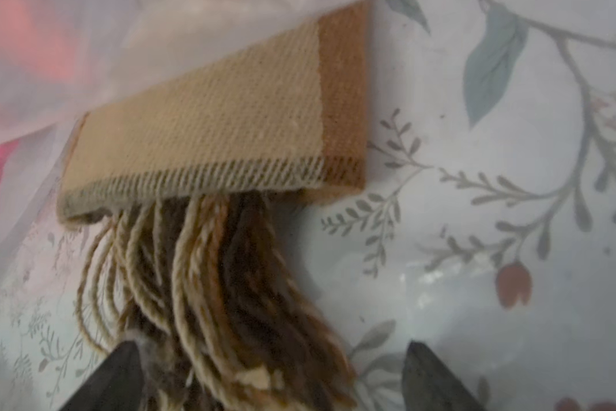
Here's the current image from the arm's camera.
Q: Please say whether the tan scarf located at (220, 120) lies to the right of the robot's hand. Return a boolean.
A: false
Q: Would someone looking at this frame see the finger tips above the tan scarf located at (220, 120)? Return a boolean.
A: false
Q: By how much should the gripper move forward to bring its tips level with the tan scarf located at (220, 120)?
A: 5.6 centimeters
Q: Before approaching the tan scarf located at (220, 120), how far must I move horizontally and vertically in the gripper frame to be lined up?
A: left by 1.8 centimeters, up by 3.8 centimeters
